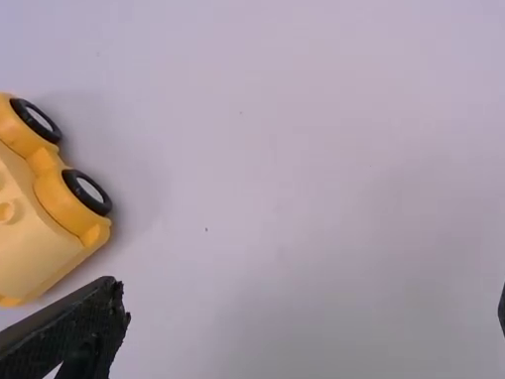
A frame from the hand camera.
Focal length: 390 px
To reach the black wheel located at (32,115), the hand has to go left.
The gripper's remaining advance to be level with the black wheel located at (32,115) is 10.0 centimeters.
